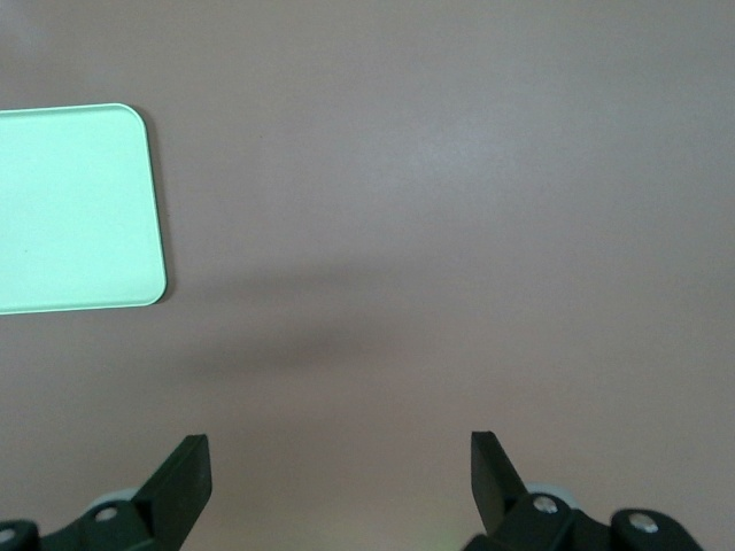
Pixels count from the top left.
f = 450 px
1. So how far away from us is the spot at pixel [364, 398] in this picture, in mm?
628 millimeters
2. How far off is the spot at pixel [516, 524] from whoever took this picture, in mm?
98 millimeters
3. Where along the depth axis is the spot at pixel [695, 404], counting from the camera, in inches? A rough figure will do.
24 inches
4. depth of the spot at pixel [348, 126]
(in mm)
571 millimeters
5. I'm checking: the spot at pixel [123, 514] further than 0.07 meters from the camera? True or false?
True
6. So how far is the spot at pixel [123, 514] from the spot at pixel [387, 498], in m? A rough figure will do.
0.62 meters
